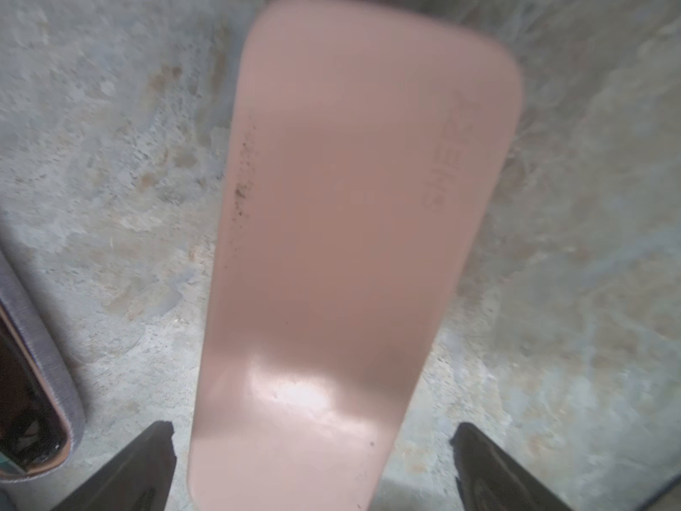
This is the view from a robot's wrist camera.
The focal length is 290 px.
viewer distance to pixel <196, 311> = 12.1 cm
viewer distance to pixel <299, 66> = 7.3 cm
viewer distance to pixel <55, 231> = 11.4 cm
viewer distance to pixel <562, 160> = 10.6 cm
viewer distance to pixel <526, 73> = 10.0 cm
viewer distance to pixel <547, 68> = 10.0 cm
